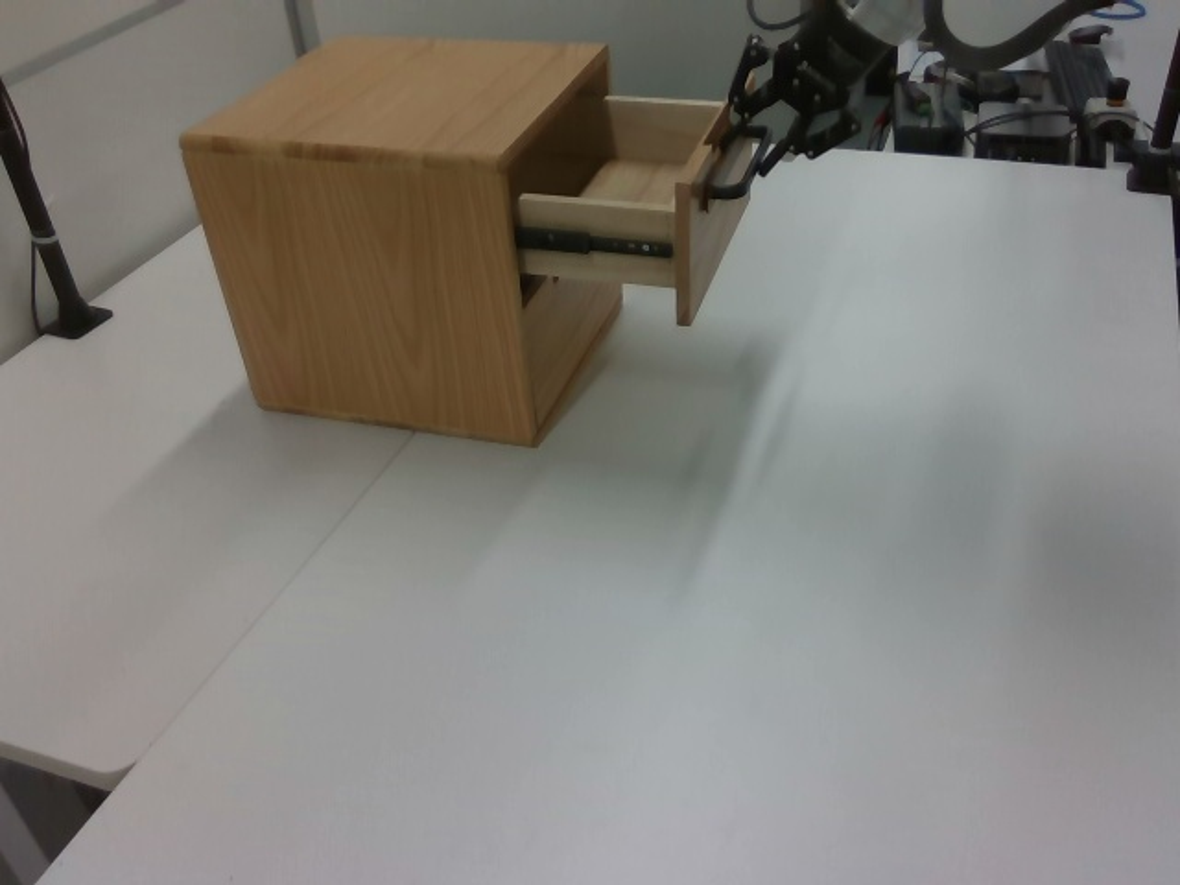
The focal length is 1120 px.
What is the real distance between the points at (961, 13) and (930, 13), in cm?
3.5
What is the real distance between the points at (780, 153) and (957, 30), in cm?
26.8
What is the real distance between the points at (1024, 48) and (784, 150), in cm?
28.7
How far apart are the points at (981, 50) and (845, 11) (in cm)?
17.4
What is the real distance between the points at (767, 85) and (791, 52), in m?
0.05
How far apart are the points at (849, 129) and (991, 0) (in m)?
0.25
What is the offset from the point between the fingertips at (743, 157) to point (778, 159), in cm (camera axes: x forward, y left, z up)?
-1.7, -3.3, -0.6
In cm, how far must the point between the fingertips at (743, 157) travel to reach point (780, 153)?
4.0
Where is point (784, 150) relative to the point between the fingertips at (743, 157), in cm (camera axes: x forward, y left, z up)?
-2.4, -3.7, 0.1
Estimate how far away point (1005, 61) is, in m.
0.87
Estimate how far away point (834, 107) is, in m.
1.07
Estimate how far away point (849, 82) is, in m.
1.03
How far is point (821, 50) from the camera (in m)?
1.02
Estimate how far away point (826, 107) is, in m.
1.07
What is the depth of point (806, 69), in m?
1.05
